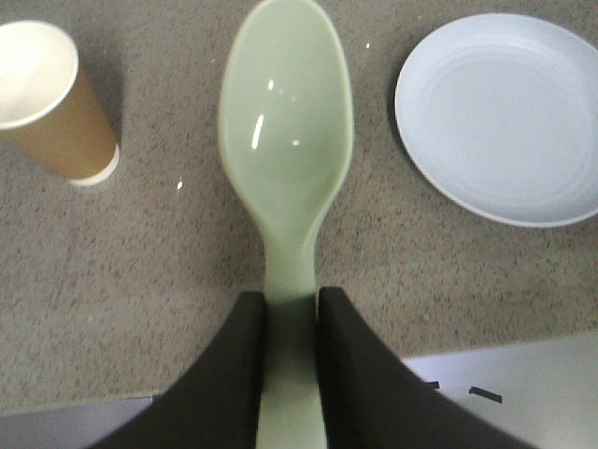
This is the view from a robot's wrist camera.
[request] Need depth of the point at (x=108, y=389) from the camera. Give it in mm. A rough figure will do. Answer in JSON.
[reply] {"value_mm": 369}
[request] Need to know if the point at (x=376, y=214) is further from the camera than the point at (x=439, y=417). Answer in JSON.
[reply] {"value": true}
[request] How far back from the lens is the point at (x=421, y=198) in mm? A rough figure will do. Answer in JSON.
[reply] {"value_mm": 425}
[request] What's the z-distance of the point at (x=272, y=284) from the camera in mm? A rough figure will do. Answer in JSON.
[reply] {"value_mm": 110}
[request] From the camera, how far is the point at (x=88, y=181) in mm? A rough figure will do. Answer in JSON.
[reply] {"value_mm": 423}
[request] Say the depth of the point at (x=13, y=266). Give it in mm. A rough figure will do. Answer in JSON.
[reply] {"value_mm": 406}
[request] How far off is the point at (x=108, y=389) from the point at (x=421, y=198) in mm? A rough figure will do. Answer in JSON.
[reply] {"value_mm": 309}
